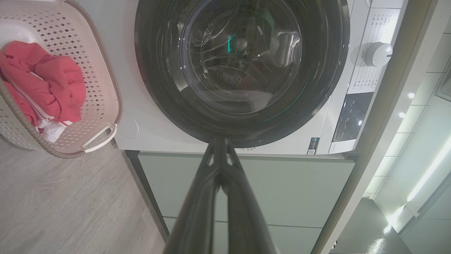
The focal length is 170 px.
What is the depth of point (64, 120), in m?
0.348
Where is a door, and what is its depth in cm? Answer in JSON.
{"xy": [243, 67], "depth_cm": 48.0}
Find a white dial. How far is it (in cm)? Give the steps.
Position in the image: (377, 54)
Edge pixels: (365, 52), (390, 57)
Apparent size = √((390 − 365)² + (57 − 52)²) = 25 px
Real size ≈ 6.1 cm
Distance = focal length × real size / apparent size = 170 × 6.1 / 25 = 41.5 cm
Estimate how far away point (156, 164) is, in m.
0.697
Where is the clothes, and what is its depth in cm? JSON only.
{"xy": [46, 85], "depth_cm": 32.5}
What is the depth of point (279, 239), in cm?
87.8
